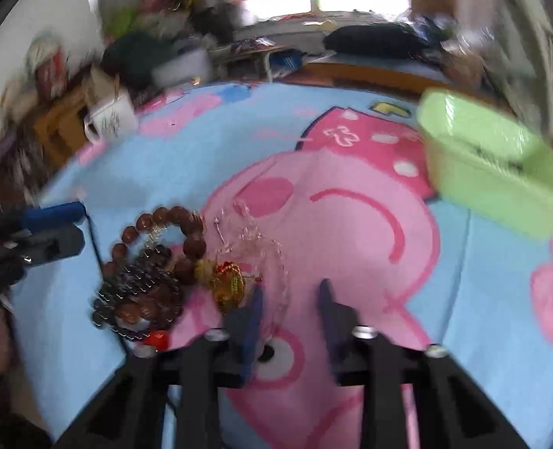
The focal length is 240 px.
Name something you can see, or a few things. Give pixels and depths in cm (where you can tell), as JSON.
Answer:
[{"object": "clear bead strand", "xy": [249, 231]}, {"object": "gold charm", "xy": [228, 283], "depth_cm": 12.9}, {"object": "red bead", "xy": [157, 339], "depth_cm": 11.0}]

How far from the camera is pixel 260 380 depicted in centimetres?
9.8

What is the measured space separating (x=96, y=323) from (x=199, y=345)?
0.338 ft

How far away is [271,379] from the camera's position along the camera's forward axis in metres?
0.098

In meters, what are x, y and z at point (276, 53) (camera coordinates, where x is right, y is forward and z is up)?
(-0.024, 1.528, 1.354)

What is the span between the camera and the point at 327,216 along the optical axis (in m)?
0.160

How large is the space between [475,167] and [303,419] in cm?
17.2

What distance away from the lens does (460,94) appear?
255mm

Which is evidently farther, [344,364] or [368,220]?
[368,220]

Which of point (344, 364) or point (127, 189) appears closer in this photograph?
point (344, 364)

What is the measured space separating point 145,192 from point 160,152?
0.085 meters

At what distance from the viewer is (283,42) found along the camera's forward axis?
5.074 ft

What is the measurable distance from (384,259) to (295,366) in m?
0.080

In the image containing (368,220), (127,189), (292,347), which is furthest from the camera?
(127,189)

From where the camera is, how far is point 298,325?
115 millimetres

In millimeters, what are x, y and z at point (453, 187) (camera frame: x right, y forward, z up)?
(128, 136, 28)

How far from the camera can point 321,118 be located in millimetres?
271

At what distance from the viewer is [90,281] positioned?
0.522 feet
